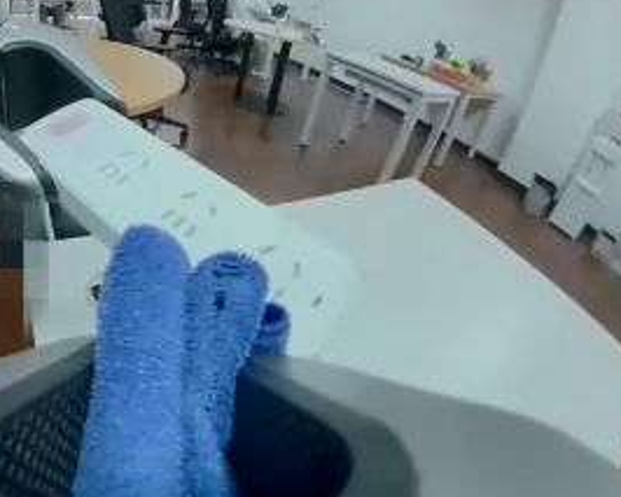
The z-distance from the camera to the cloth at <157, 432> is 6 centimetres.
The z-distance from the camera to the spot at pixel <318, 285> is 10 centimetres.
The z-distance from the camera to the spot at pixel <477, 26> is 333 centimetres.
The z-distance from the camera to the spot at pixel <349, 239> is 59 centimetres.
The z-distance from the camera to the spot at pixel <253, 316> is 8 centimetres.
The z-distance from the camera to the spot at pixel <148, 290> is 7 centimetres.
